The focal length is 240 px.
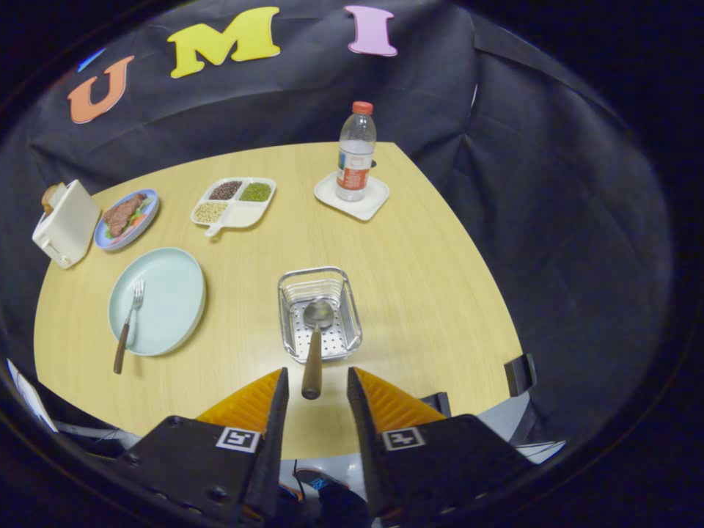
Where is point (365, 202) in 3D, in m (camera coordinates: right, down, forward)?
(0.029, -0.141, 0.461)

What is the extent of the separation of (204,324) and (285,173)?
43.4cm

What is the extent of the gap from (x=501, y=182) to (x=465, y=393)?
78.9cm

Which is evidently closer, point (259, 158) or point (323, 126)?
point (259, 158)

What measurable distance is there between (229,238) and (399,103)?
0.790m

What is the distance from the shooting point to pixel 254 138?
663 millimetres

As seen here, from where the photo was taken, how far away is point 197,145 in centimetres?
59.3

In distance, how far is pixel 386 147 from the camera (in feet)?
2.132

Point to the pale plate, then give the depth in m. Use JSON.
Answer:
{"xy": [171, 301], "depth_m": 0.290}

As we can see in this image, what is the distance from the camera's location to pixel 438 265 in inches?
15.40

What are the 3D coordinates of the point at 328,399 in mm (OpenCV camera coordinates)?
(-24, 192, 247)

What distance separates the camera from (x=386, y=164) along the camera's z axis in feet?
1.885

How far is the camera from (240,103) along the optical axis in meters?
0.520

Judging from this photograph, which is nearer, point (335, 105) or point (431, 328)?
point (431, 328)

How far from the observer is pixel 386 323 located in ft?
1.050

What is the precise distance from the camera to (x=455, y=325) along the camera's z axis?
0.327m

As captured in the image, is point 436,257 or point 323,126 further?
point 323,126

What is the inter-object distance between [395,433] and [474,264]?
40.4cm
